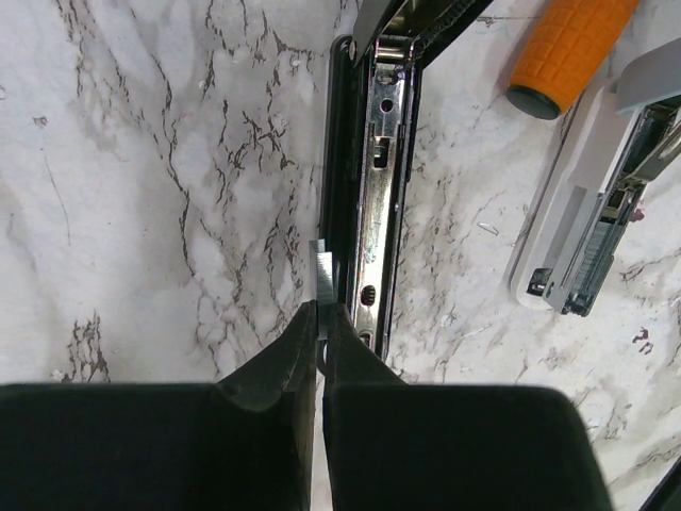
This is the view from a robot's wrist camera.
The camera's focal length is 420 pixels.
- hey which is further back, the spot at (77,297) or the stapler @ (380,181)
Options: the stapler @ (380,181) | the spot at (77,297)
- the spot at (77,297)
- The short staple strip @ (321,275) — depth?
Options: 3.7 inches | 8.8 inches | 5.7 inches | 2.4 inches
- 5.7 inches
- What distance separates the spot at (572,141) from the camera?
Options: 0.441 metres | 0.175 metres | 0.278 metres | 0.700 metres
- 0.175 metres
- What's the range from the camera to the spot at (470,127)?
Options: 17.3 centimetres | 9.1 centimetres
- 17.3 centimetres
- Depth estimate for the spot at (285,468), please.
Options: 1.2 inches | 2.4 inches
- 2.4 inches
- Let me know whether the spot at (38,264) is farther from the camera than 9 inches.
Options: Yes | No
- No
